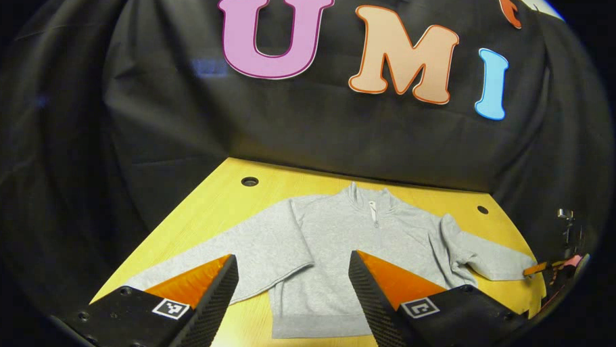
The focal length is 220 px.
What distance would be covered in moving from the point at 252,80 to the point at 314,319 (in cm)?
63.3

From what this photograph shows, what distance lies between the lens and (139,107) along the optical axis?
0.50m

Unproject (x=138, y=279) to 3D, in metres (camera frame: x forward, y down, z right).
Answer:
(0.250, 0.222, -0.293)

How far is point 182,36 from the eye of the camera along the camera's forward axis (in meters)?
0.43

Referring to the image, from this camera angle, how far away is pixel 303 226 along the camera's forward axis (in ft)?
1.53

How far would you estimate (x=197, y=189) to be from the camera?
53.8 cm

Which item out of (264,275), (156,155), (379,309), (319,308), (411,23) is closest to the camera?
(379,309)

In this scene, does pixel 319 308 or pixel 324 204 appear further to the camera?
pixel 324 204

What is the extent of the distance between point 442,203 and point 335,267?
0.44m

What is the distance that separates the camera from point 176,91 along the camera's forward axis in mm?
528

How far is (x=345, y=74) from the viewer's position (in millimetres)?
502

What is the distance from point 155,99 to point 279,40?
1.402 feet

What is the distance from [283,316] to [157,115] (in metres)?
0.69

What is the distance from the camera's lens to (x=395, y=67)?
0.48m

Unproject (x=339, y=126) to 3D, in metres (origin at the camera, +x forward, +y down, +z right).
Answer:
(0.586, -0.149, 0.090)

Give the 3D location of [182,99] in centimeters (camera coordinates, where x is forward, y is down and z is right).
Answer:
(54.9, -25.6, -38.2)

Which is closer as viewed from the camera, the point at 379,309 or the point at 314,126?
the point at 379,309

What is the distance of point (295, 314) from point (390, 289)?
255 millimetres

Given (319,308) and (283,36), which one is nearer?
(319,308)

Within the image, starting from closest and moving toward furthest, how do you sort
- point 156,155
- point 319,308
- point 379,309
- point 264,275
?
point 379,309 < point 319,308 < point 264,275 < point 156,155

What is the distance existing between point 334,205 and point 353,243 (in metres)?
0.14

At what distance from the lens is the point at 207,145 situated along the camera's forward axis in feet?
2.12

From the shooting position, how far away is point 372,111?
0.55 m
